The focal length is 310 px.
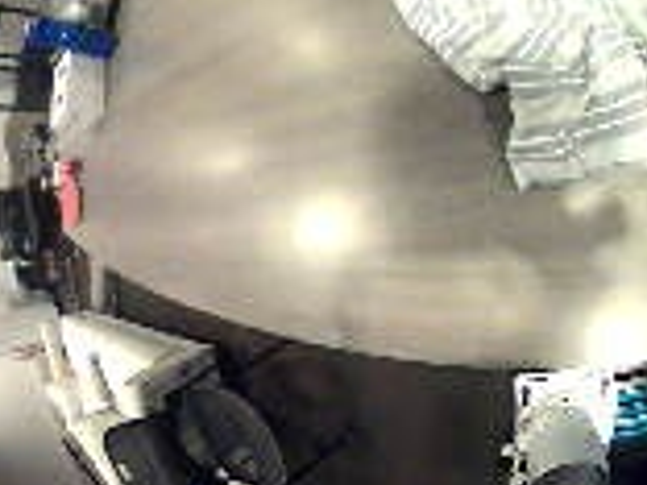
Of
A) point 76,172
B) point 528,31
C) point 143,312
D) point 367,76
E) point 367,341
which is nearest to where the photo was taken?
point 528,31

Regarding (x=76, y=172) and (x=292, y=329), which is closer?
(x=292, y=329)

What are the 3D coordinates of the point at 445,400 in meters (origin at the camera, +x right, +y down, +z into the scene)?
(0.472, 0.625, 1.101)

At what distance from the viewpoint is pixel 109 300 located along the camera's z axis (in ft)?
7.446

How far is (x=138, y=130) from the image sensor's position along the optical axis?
54.2cm

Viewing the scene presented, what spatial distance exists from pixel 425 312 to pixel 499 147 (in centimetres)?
17.8

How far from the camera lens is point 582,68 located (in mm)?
168

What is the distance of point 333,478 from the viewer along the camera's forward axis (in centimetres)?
146.5

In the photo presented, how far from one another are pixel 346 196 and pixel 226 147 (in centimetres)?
20.3

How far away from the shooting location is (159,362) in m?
1.370

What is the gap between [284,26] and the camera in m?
0.342

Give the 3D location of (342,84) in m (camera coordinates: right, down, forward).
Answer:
(0.020, -0.174, 0.316)

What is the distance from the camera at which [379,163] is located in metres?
0.309

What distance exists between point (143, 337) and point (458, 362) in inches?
74.60

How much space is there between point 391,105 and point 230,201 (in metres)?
0.256

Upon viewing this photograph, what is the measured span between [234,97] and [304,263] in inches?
9.92

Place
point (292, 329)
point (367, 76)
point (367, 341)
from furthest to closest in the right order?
point (292, 329) > point (367, 341) > point (367, 76)

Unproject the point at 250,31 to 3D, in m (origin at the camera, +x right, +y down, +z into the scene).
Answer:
(-0.104, -0.294, 0.370)

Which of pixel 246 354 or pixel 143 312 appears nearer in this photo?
pixel 246 354

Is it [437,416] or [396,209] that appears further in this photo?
[437,416]

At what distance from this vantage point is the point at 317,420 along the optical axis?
1450mm

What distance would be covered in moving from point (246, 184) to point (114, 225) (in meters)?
0.456

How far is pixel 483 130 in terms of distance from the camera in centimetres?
25.3
